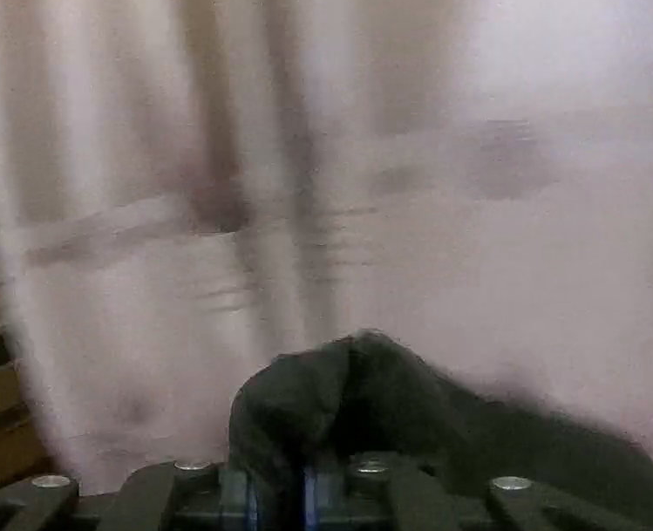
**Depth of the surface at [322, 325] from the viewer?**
Around 629 mm.

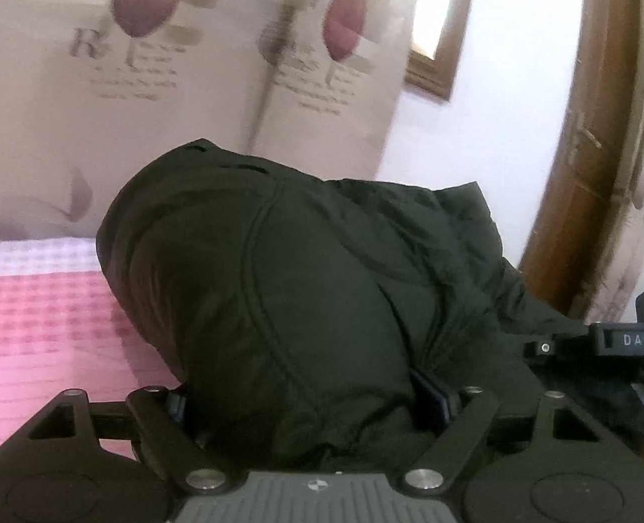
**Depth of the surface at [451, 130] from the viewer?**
Around 715 mm.

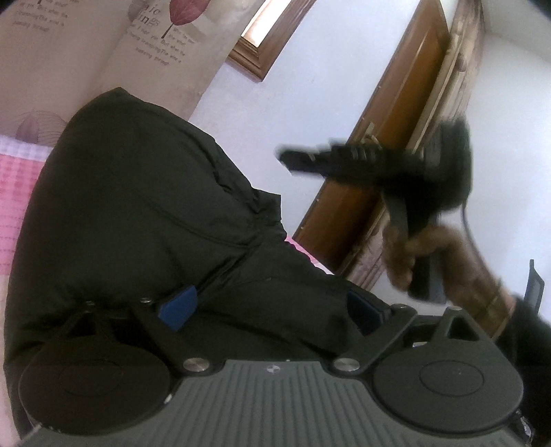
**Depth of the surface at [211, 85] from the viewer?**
Around 520 mm.

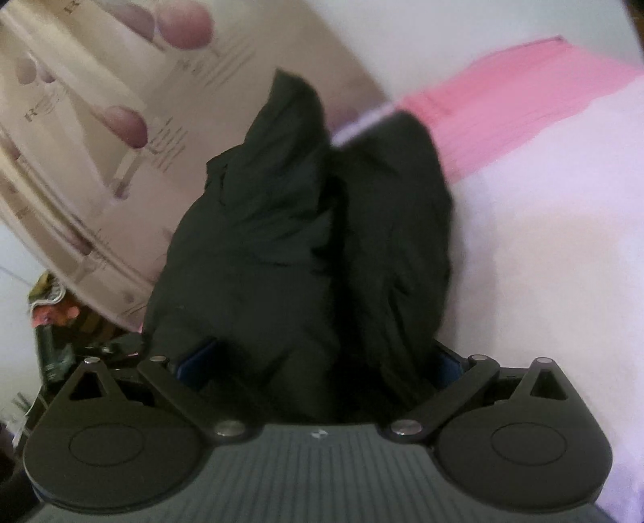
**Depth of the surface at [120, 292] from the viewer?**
Around 1111 mm.

